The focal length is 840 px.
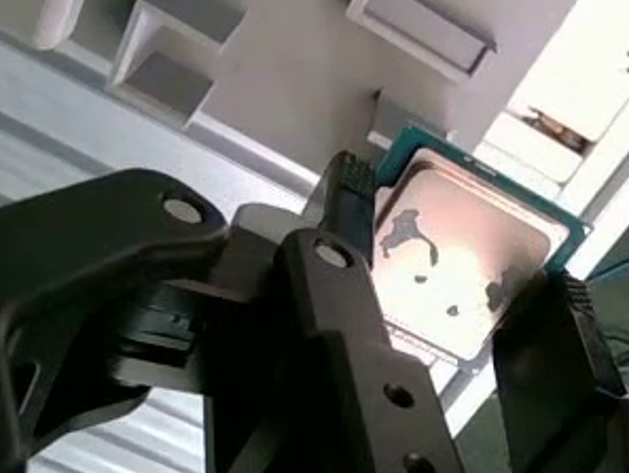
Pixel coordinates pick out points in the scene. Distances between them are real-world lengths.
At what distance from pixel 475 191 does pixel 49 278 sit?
0.077 m

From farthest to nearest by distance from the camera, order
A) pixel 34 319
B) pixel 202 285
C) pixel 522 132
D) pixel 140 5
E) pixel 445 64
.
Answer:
pixel 522 132 > pixel 445 64 > pixel 140 5 > pixel 202 285 > pixel 34 319

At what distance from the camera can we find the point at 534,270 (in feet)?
0.483

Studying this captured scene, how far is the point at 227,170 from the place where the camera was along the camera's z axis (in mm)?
390

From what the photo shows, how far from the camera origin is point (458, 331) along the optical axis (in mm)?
154

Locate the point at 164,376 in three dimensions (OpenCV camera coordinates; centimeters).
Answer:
(-1.9, 1.8, 10.8)

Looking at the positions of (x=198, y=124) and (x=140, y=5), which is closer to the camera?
(x=140, y=5)

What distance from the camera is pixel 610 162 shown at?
1.179ft

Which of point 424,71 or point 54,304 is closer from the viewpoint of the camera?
point 54,304

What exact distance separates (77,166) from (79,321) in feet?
1.052

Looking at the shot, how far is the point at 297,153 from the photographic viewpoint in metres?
0.373

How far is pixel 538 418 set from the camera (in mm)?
133

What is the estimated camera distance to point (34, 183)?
1.340 ft

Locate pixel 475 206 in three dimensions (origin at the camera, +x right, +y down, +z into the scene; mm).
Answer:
(28, -5, 143)

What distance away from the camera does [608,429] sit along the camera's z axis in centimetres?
11.8

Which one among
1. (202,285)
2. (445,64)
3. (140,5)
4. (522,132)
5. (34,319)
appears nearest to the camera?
(34,319)

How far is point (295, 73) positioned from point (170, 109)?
55mm

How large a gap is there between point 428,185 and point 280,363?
2.09 inches

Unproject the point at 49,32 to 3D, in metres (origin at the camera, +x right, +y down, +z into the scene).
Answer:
(-0.063, -0.048, 0.215)

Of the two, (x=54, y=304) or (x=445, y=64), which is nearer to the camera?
(x=54, y=304)

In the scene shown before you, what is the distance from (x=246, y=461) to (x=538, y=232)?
0.070 metres

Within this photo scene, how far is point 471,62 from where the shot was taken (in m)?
0.332

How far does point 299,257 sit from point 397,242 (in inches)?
1.67
